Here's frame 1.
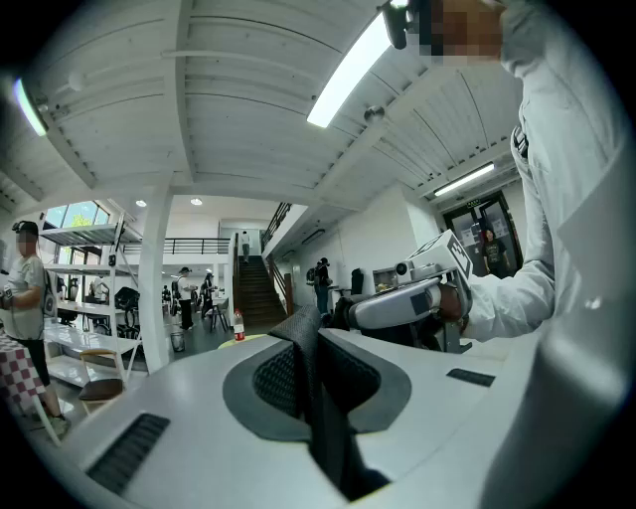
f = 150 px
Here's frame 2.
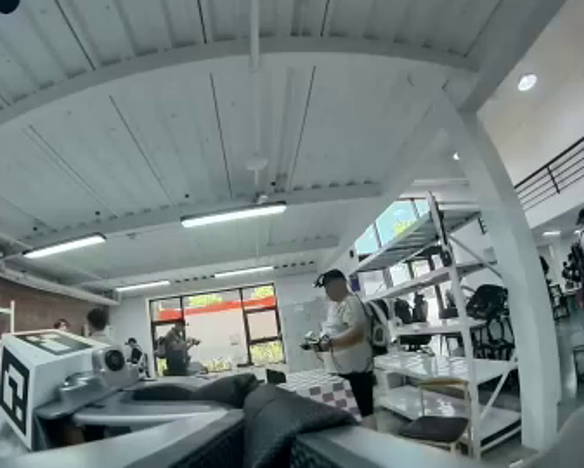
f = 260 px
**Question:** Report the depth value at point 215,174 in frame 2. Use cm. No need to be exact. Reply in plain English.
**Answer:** That's 260 cm.

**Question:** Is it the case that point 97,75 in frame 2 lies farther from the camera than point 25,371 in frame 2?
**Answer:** Yes

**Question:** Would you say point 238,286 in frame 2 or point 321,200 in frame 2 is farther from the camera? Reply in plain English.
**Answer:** Point 238,286 in frame 2 is farther.

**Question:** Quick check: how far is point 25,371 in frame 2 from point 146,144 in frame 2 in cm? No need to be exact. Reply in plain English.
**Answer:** Somewhere around 230 cm.

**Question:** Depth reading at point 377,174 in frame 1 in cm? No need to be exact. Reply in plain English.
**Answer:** Estimated at 228 cm.

